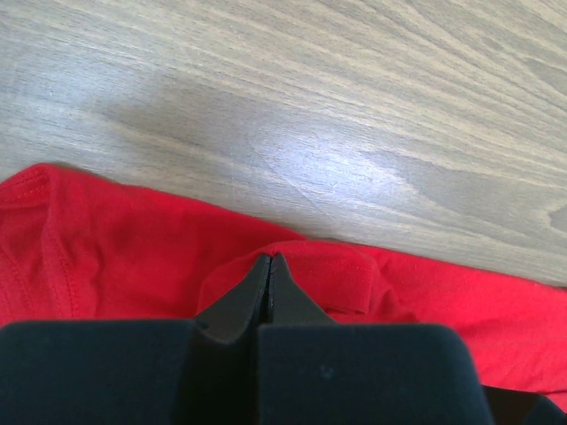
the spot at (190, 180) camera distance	7.0 inches
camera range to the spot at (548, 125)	10.1 inches
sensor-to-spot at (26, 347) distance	1.2 inches
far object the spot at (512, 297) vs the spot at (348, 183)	the spot at (512, 297)
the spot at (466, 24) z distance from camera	8.4 inches
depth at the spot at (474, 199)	9.8 inches
